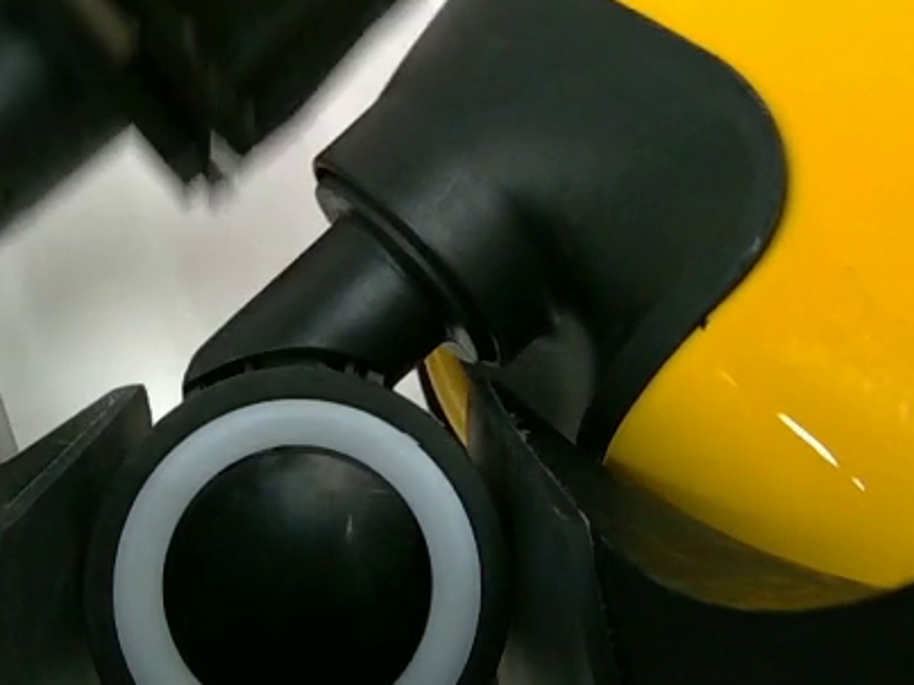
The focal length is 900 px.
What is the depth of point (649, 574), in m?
0.068
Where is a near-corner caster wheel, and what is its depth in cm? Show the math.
Location: (298, 565)
Edge pixels: (89, 587), (504, 587)
Size in the image = 504 − 89 = 415 px
Real size ≈ 4.8 cm
Depth = focal length × real size / size in the image = 900 × 4.8 / 415 = 10.4 cm
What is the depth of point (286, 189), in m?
0.448
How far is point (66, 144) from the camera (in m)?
0.239
